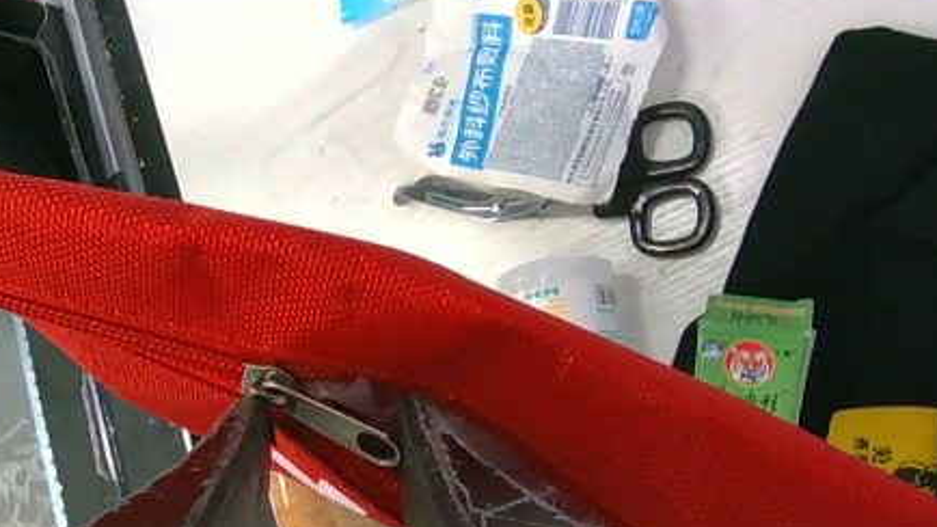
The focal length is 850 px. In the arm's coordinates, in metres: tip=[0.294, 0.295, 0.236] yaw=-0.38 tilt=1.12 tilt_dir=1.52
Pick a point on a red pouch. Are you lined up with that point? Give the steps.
Red pouch: pixel (160, 292)
Spot straight below the gripper: (334, 411)
Offset right in the image: about -0.019 m
Offset up in the image: about 0.019 m
Image right, in the arm's axes = (cos(yaw), sin(yaw)) = (cos(-0.38), sin(-0.38)) = (0.929, -0.371)
Image up, in the arm's axes = (-sin(yaw), cos(yaw)) = (0.371, 0.929)
Move = offset right * image right + offset up * image up = -0.019 * (0.929, -0.371) + 0.019 * (0.371, 0.929) = (-0.011, 0.025) m
New position = tip + move = (0.294, 0.295) + (-0.011, 0.025) = (0.283, 0.320) m
Length of the move = sqrt((-0.011)^2 + 0.025^2) = 0.027 m
Lined up (within 0.02 m)? 0.027 >= 0.02, so no
